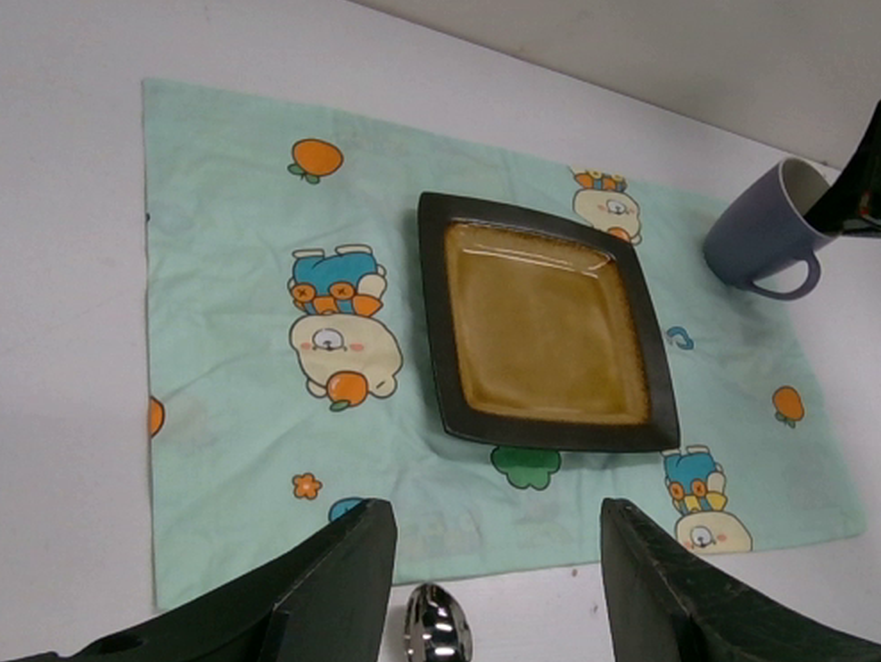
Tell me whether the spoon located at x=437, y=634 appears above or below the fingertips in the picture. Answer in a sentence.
The spoon located at x=437, y=634 appears below the fingertips in the picture.

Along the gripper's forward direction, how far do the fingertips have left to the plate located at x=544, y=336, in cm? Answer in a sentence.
The fingertips would come level with the plate located at x=544, y=336 after a forward move of 30.4 centimeters.

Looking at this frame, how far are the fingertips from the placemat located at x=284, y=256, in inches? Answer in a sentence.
The gap from the gripper tips to the placemat located at x=284, y=256 is around 14.2 inches.

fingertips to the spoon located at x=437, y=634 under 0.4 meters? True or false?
true

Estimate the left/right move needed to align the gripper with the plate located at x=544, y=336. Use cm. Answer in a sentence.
The left/right displacement of the plate located at x=544, y=336 relative to the tool tip is 2.5 centimeters right.

